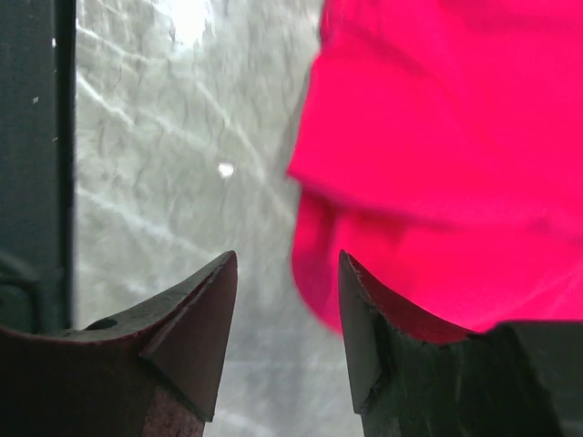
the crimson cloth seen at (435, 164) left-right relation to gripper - right
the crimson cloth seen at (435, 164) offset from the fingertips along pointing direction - 55 mm
